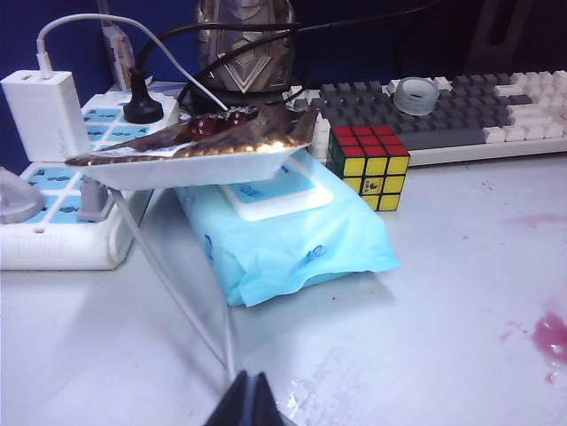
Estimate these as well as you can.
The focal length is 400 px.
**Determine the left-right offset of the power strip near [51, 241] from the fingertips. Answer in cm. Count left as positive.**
15.3

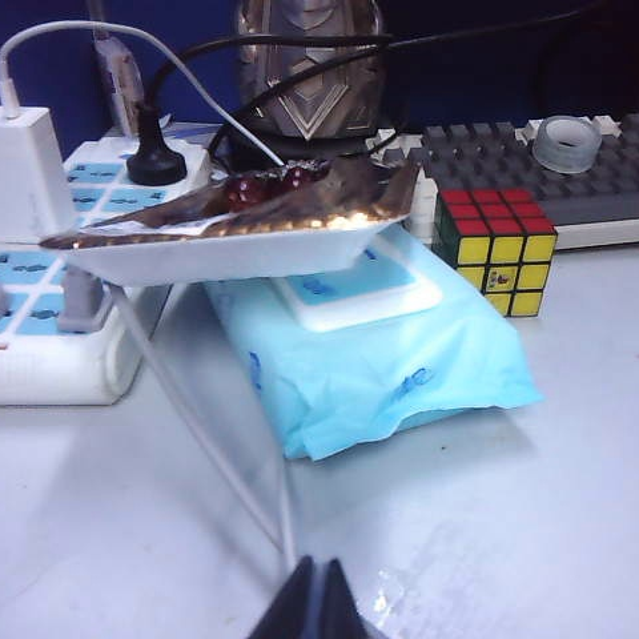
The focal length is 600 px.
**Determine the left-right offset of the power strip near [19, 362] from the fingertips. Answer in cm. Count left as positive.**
15.3

